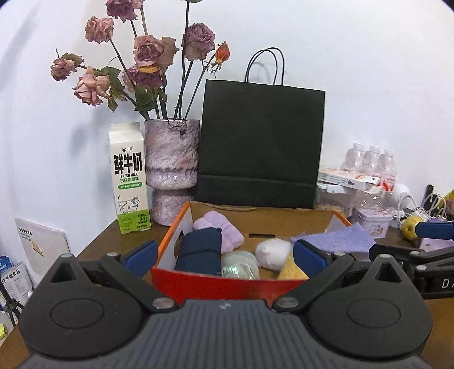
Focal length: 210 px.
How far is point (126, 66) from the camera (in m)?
0.47
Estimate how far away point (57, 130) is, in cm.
53.0
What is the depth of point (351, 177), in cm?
41.3
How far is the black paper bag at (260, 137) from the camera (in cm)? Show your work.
Actual span ≈ 25.6 cm
Endpoints: (254, 206), (266, 84)
Span in the image = sqrt((266 - 254)^2 + (206 - 84)^2) = 123 px
Depth = focal length * actual span / span in the image = 210 * 25.6 / 123 = 43.7 cm
